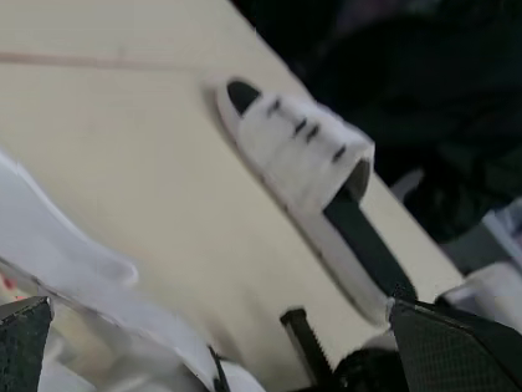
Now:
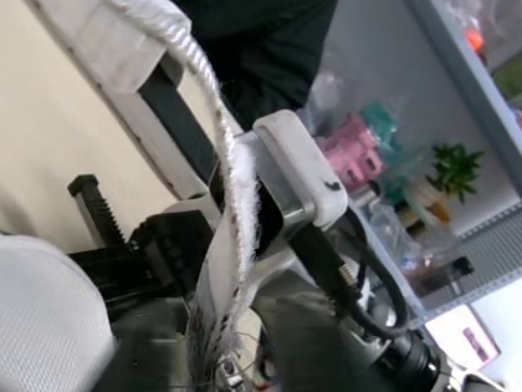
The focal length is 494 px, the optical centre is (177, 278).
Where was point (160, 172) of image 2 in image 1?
[342, 287]
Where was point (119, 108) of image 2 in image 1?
[303, 226]
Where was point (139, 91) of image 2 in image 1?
[324, 212]
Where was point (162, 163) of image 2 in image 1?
[344, 278]
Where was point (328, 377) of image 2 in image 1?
on the gripper
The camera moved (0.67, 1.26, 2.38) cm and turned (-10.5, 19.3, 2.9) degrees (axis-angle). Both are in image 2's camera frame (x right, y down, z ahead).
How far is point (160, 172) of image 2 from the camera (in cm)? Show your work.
Match in image 1: (342, 287)
Lens distortion: small
Without the rotation = (342, 287) rotated by (10.5, -19.3, -2.9) degrees = (169, 193)
Disparity in y = 193 - 172 = 21 px
Pixels from centre = 193 - 278 = -85 px
Depth = (focal length * move down - pixels from centre * move ahead) / disparity = (494 * 1.26 - (-85) * 2.38) / 21 = (622.44 - (-202.3)) / 21 = 824.74 / 21 = 39.3 cm
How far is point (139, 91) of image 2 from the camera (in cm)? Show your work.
Match in image 1: (324, 212)
Lens distortion: small
Without the rotation = (324, 212) rotated by (10.5, -19.3, -2.9) degrees = (150, 117)
Disparity in y = 117 - 91 = 26 px
Pixels from centre = 117 - 278 = -161 px
Depth = (focal length * move down - pixels from centre * move ahead) / disparity = (494 * 1.26 - (-161) * 2.38) / 26 = (622.44 - (-383.18)) / 26 = 1005.62 / 26 = 38.7 cm
